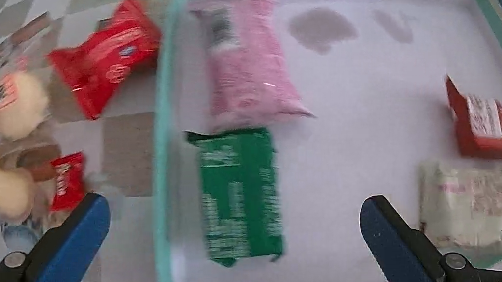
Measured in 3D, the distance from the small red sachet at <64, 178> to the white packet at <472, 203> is 27.2 cm.
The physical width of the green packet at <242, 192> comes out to 4.1 cm.
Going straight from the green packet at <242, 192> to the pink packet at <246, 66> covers 7.4 cm.
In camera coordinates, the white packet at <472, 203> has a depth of 13.8 cm.
